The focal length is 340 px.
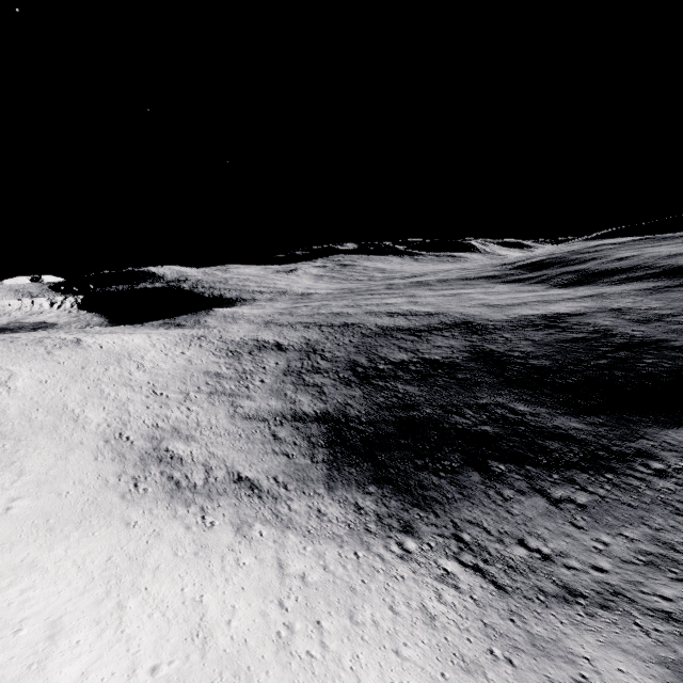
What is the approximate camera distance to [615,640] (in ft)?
58.6

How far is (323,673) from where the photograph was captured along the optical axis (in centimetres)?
1697

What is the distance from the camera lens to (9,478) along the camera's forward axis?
96.6 feet

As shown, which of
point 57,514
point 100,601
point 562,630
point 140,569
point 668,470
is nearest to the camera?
point 562,630

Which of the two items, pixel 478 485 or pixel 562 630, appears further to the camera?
pixel 478 485

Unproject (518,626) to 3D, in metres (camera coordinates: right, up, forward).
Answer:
(10.15, -16.41, 19.62)

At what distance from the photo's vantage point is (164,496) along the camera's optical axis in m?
32.1

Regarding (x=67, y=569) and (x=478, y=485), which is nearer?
(x=67, y=569)

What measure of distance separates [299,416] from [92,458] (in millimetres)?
23399

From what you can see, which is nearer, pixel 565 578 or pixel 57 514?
pixel 565 578

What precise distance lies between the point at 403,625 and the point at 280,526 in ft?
44.5

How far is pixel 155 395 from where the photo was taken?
48.8m

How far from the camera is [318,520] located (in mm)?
31281

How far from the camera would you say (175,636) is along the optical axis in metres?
18.3

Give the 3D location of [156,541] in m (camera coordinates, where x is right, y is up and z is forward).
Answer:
(-14.51, -15.68, 26.77)

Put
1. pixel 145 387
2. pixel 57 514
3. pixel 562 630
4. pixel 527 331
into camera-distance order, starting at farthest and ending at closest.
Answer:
pixel 527 331
pixel 145 387
pixel 57 514
pixel 562 630

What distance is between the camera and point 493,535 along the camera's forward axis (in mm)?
26891

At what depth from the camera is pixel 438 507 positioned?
1221 inches

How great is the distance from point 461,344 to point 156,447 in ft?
175

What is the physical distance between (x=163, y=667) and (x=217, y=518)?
1472cm

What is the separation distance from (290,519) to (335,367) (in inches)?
1302

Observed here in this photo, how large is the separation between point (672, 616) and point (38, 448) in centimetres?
5047

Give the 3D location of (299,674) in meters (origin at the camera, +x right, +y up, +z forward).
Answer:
(-2.07, -16.40, 16.80)
